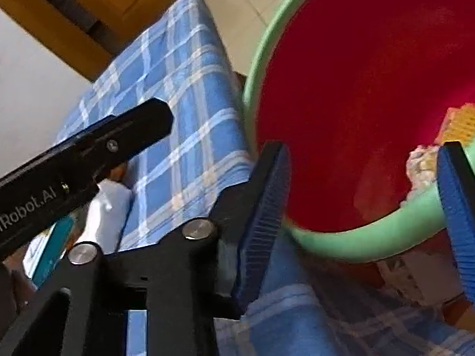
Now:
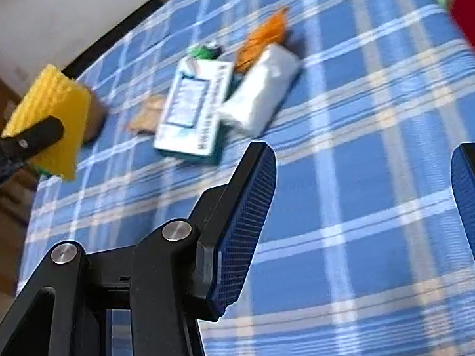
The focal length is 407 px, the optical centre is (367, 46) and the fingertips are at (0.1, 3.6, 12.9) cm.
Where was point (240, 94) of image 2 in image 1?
[87, 229]
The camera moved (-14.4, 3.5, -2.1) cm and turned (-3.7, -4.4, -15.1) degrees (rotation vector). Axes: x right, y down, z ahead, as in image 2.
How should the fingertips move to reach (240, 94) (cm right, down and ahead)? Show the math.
In image 1: (87, 229)
Lens distortion: too large to triangulate
Depth by eye ≈ 29.6 cm
Right of the camera ≈ -9.6 cm
Down from the camera ≈ 3.7 cm
Offset = (right, down, depth) - fingertips = (-9.6, 3.7, 29.6) - (0.1, 3.6, 12.9) = (-9.7, 0.1, 16.7) cm
Would the fingertips close on that exact spot? no
